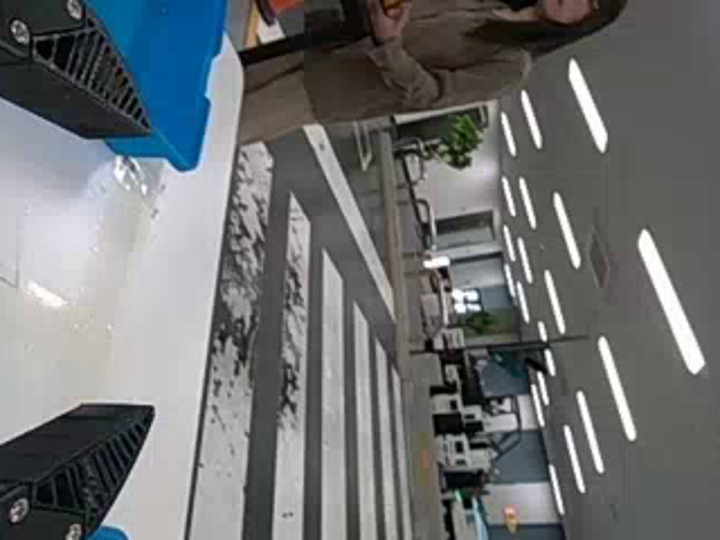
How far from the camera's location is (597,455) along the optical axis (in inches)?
285.70

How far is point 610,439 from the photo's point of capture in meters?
6.51

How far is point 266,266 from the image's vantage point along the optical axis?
273.0cm

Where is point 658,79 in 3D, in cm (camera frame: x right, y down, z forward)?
(226.3, -145.3, 383.9)

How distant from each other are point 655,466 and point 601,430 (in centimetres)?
170.9

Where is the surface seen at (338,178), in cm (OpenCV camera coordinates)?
(-22.8, -93.4, 499.6)

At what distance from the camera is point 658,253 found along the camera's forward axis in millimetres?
4310

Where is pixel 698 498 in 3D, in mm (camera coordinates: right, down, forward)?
(2813, 1907, 4241)

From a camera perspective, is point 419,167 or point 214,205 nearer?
point 214,205

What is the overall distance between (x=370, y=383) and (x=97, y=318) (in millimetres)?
4548

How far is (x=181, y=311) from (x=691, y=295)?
14.013ft

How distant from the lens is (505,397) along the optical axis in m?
10.45

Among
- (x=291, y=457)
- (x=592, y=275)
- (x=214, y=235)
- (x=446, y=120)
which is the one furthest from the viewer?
(x=446, y=120)

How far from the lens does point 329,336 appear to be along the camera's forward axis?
147.37 inches

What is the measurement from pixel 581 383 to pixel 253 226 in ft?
21.55

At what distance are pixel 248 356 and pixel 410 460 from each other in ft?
15.49

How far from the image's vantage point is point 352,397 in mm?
4094

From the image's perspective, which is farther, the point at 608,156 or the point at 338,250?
the point at 608,156

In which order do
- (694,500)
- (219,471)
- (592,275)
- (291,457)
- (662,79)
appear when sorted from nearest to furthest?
(219,471) → (291,457) → (662,79) → (694,500) → (592,275)

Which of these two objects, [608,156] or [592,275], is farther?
[592,275]

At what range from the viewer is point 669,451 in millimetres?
4721

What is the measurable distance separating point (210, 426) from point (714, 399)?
3.70 meters

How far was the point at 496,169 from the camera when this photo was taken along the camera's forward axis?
858.8 centimetres
